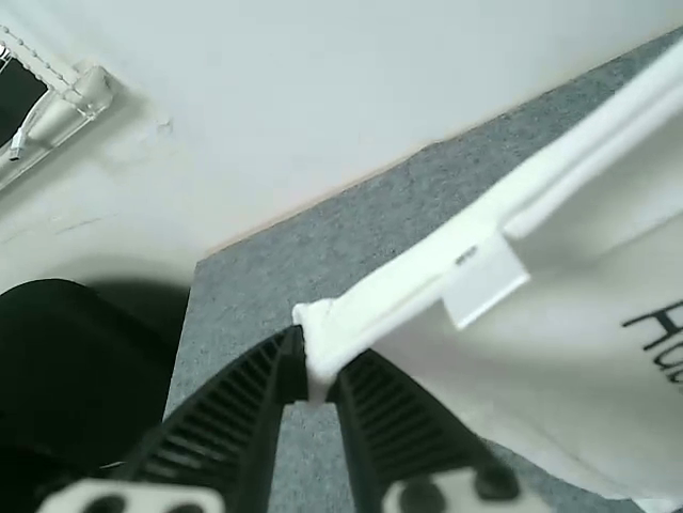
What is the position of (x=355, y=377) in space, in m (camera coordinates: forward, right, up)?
(0.111, 0.004, -0.027)

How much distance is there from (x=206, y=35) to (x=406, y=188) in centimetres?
25.6

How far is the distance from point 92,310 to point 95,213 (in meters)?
0.126

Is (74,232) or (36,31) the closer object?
(36,31)

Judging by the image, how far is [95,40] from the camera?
0.456 m

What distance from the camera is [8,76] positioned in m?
0.481

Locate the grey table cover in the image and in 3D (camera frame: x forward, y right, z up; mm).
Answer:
(427, 213), at (507, 92, 47)

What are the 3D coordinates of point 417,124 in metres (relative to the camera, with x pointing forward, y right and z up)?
(0.536, 0.087, 0.149)

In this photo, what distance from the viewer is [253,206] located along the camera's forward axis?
2.051ft

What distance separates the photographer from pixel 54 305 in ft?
1.974

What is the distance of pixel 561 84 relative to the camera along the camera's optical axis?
0.504 metres

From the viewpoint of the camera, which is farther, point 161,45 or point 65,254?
point 65,254

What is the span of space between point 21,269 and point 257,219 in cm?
37.0

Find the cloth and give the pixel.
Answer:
[554,267]

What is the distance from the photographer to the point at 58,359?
60.0 centimetres

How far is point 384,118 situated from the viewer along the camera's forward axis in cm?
52.9

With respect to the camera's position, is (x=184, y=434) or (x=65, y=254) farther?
(x=65, y=254)

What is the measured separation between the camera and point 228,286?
62.0cm

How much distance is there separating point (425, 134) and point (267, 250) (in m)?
0.242
